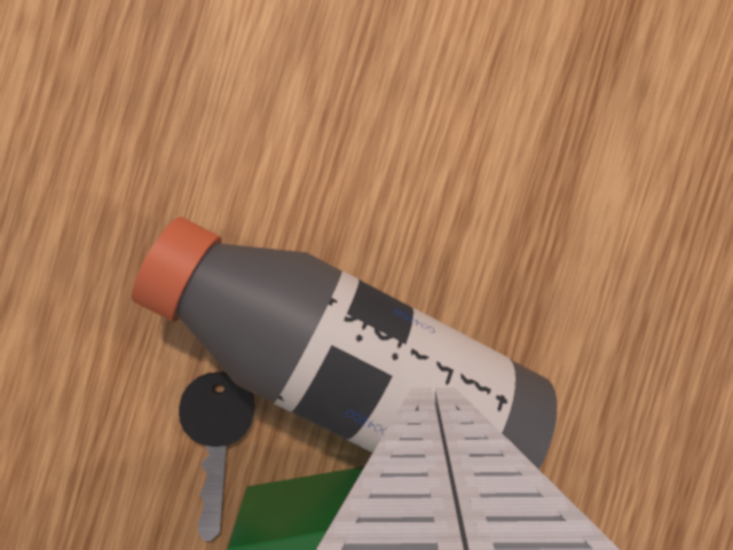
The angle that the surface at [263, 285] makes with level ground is 34 degrees.
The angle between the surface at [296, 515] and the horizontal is 90 degrees.
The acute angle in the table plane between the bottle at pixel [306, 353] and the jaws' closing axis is 29 degrees.
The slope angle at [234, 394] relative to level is 0 degrees.
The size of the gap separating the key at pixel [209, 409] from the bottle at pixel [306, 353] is 1.1 cm.
